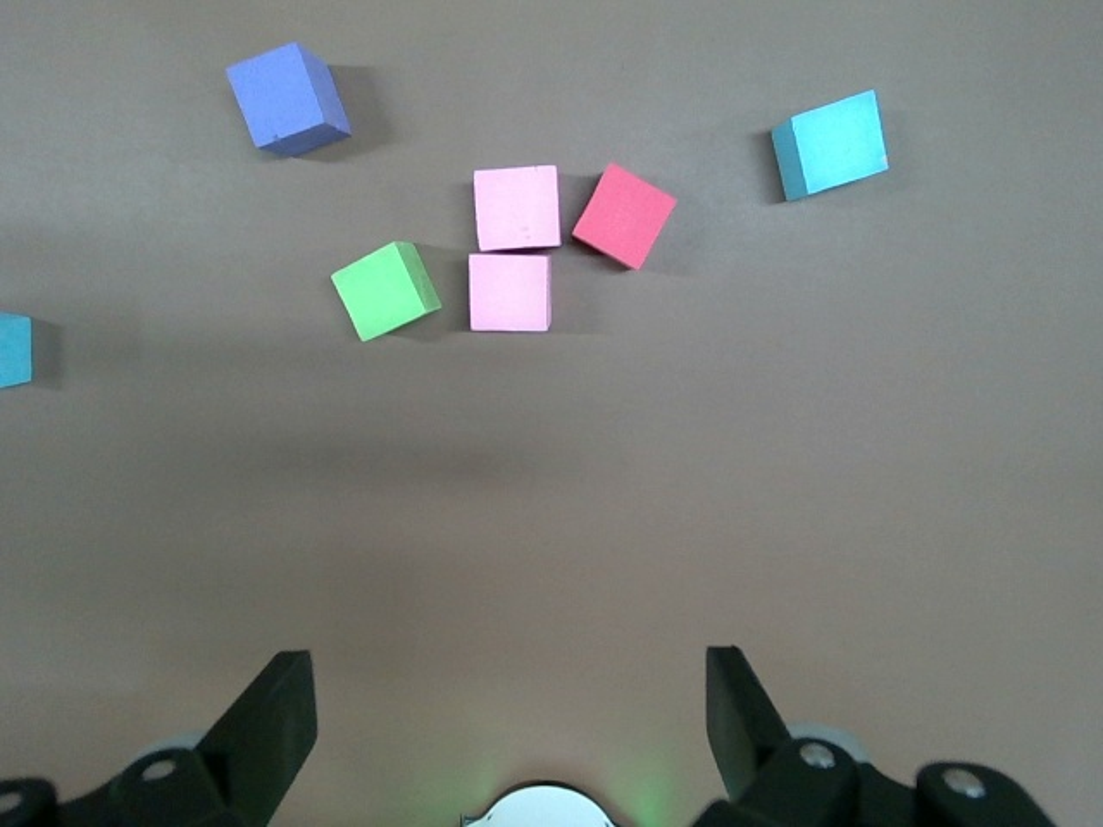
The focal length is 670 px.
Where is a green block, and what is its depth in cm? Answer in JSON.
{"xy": [385, 288], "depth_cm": 53.2}
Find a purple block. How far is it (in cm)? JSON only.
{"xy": [285, 90], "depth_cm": 49.8}
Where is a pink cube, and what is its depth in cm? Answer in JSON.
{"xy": [626, 214], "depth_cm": 51.2}
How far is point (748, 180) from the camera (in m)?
0.554
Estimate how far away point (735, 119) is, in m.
0.543
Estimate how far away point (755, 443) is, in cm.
60.6
